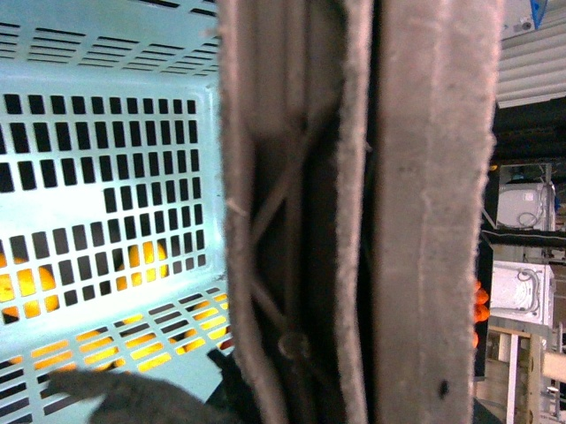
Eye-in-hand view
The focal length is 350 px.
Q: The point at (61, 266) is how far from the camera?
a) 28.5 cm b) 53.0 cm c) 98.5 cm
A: a)
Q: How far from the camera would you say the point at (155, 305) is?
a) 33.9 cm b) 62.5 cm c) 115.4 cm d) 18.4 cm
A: a)
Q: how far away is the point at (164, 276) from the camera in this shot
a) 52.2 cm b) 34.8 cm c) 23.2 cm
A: b)
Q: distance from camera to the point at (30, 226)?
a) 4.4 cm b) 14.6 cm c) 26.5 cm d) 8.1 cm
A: c)
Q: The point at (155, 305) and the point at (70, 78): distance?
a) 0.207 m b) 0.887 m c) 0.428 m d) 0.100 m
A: a)
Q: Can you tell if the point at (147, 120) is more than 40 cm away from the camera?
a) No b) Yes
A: a)
